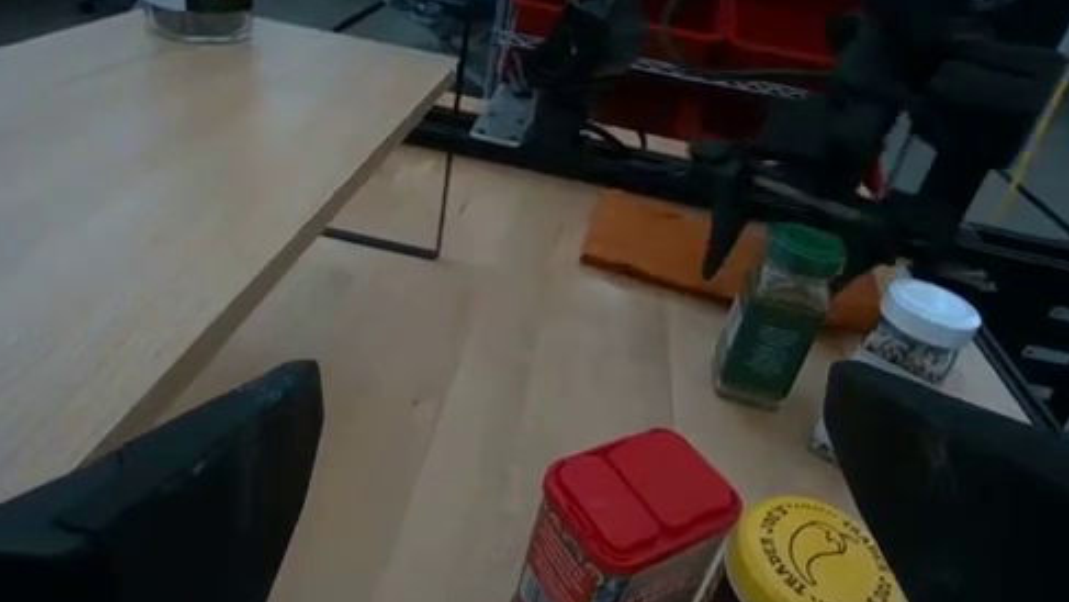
In a horizontally flipped print of this photo, which half, right or left, should you tell a friend to check for the green-lidded spice jar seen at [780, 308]? Return JSON. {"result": "left"}
At a constant speed, which of the green-lidded spice jar or the yellow lid would the camera reach sooner if heading straight for it? Return JSON. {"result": "the yellow lid"}
In a y-up frame laid over the photo, is the y component of the offset vector from the yellow lid toward the green-lidded spice jar positive or negative? Return JSON. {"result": "positive"}
In an unaltered print of this photo, which half, right or left, should you tell a friend to check for the green-lidded spice jar? Return JSON. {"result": "right"}
